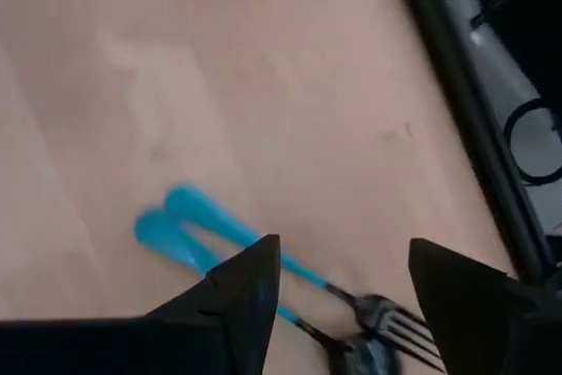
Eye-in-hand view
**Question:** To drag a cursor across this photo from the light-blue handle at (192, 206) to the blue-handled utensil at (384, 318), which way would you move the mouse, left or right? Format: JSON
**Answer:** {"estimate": "right"}

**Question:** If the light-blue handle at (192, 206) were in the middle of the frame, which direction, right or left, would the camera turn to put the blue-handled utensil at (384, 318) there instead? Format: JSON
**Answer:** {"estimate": "right"}

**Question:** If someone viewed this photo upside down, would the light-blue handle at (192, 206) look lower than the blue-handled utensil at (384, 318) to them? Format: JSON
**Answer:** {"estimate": "yes"}

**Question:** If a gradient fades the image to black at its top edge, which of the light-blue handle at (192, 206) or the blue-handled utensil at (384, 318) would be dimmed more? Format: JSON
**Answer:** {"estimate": "the light-blue handle"}

